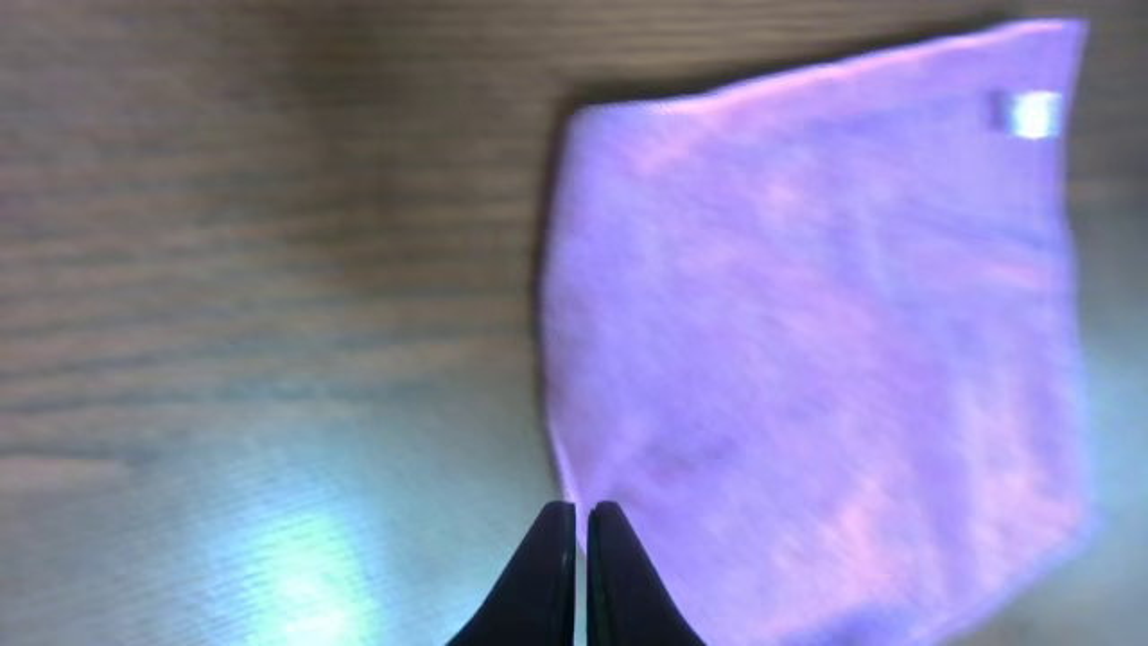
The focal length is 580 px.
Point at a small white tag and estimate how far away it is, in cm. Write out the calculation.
Position in the image: (1034, 106)
Edge pixels: (1034, 92), (1034, 139)
Size in the image = 139 - 92 = 47 px
True size ~ 2.5 cm
Distance from the camera = focal length * true size / size in the image = 580 * 2.5 / 47 = 30.9 cm
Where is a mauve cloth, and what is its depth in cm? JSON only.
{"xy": [811, 293], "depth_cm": 27.0}
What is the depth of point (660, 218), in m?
0.241
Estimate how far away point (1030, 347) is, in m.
0.328
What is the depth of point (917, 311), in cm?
29.5
